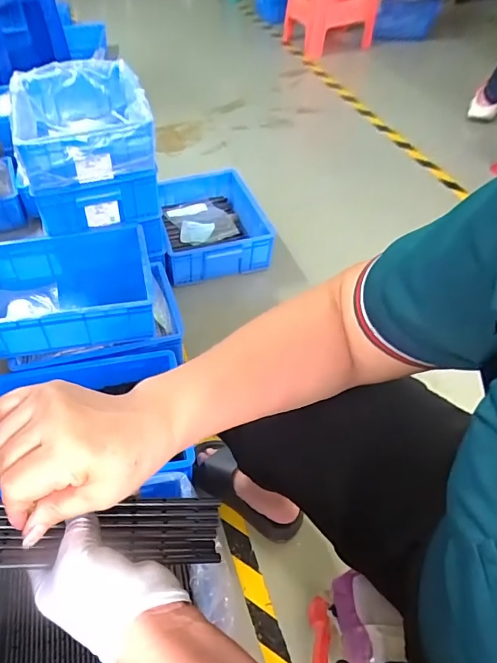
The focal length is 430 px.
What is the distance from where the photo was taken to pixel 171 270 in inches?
50.32

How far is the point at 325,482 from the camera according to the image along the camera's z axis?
477 millimetres

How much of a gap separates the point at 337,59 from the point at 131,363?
213.4 cm

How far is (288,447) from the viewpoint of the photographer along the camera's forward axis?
1.596ft

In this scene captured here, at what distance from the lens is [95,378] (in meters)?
0.935

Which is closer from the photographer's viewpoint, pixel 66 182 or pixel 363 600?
pixel 363 600

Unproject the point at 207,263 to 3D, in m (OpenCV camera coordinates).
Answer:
(-0.128, -0.169, 1.288)

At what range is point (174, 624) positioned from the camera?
21.1 cm

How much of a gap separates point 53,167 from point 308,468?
3.031 ft

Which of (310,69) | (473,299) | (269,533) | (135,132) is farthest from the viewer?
(310,69)

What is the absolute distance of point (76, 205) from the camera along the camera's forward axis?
111.1 cm

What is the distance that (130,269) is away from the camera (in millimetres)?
1228

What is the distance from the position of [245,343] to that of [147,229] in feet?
3.029

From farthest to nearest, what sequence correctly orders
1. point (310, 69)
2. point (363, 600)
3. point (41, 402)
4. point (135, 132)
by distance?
point (310, 69) > point (135, 132) > point (363, 600) > point (41, 402)

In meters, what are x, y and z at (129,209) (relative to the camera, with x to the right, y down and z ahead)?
(-0.313, -0.289, 1.160)

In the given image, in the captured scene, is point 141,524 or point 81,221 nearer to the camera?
point 141,524

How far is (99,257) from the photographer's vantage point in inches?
46.30

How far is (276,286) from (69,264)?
23.24 inches

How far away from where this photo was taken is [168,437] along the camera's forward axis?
0.919ft

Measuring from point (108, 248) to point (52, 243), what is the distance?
14.3cm

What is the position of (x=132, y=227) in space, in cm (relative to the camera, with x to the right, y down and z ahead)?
(-30.0, -24.2, 114.2)

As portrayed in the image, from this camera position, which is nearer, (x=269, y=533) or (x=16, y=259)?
(x=269, y=533)

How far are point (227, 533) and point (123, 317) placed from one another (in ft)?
1.653
